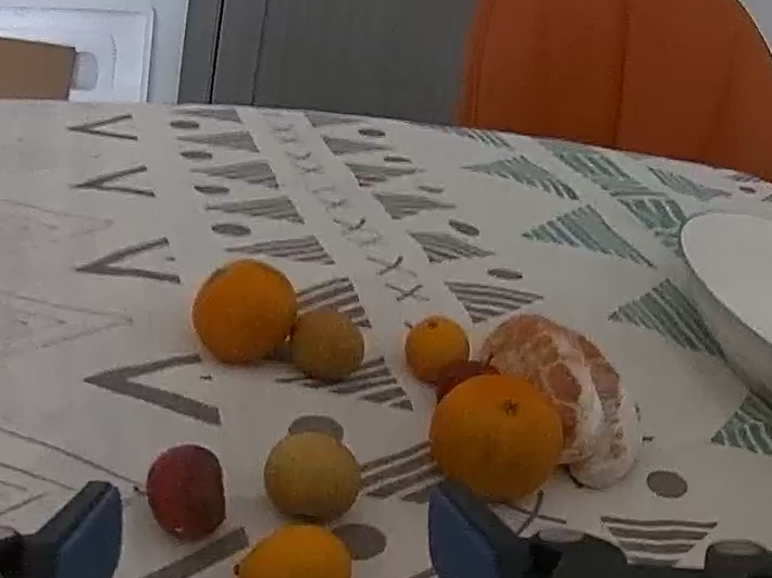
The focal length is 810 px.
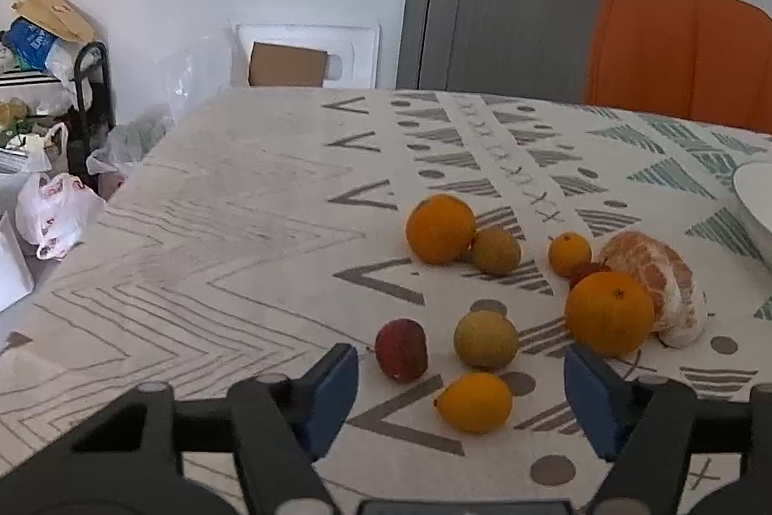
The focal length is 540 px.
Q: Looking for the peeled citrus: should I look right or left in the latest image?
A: Right
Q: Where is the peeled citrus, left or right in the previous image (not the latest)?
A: Right
